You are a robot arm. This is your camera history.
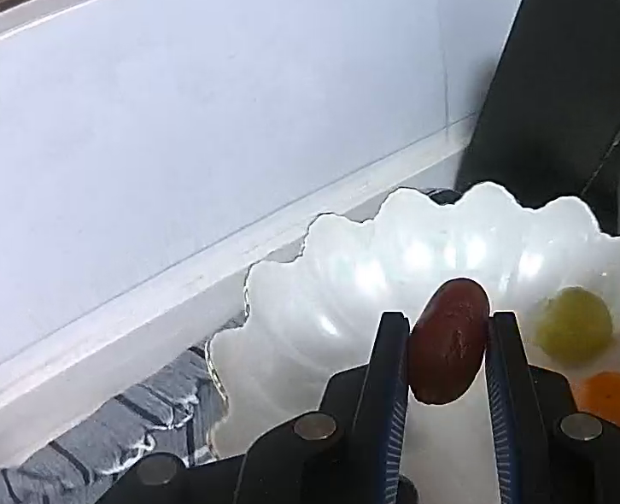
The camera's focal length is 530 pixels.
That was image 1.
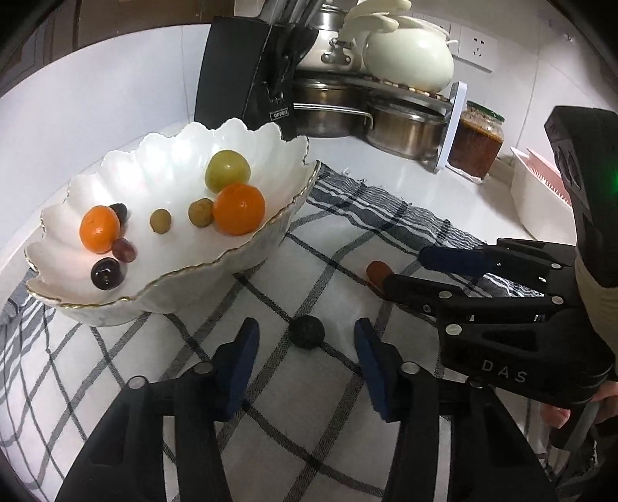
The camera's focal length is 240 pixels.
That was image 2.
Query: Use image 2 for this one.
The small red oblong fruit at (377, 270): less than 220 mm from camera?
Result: yes
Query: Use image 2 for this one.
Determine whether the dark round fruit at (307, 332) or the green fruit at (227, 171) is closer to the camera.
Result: Looks like the dark round fruit.
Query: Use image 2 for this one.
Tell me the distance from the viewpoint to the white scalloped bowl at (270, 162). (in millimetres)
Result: Maybe 230 mm.
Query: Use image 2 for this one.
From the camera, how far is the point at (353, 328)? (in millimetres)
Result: The depth is 152 mm.
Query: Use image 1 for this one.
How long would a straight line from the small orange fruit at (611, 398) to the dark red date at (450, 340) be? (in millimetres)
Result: approx 182 mm
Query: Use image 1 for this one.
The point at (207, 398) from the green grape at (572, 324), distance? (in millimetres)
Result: I get 237 mm.
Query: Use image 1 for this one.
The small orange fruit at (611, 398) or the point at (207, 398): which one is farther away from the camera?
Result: The point at (207, 398), by depth.
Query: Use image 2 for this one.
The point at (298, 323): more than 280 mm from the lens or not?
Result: no
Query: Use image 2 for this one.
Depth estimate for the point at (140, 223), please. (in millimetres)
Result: Its depth is about 205 mm.
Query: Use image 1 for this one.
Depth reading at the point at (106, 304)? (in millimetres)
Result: Roughly 348 mm from the viewpoint.
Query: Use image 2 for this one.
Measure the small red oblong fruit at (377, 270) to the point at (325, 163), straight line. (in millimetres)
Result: Approximately 211 mm.
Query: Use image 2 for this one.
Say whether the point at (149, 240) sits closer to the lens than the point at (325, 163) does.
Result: yes
